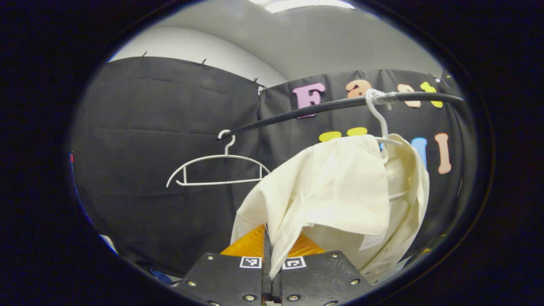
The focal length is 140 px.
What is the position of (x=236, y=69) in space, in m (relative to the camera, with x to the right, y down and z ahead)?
(-0.413, -1.121, 1.239)

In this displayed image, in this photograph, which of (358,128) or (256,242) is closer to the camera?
(256,242)

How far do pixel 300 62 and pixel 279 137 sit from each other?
1.86 metres

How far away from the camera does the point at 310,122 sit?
92.1cm

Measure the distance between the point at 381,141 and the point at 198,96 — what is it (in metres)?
1.02

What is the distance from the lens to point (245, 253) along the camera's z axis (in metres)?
0.07

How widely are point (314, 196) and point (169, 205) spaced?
810 millimetres

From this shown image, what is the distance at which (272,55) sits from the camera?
1.62 metres

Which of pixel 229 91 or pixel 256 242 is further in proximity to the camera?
pixel 229 91

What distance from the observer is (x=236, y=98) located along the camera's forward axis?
3.429 ft

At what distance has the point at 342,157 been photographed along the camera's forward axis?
0.12 m

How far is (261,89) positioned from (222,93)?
524 mm

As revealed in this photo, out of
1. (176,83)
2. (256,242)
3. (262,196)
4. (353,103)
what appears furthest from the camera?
(176,83)

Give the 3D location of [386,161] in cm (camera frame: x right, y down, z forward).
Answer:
(19.5, 1.3, 16.9)

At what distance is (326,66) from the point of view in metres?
1.79

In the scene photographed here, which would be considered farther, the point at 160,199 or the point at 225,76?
the point at 225,76

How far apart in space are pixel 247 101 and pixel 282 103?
1.044 ft

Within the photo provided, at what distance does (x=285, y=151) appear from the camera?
967 mm

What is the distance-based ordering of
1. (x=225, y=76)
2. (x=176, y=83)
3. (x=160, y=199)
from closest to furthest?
(x=160, y=199) → (x=176, y=83) → (x=225, y=76)

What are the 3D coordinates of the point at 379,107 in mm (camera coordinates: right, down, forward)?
(721, -355, 643)

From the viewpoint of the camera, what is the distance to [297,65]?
1.86m

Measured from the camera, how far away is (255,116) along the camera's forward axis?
3.821ft

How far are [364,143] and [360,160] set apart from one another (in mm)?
26
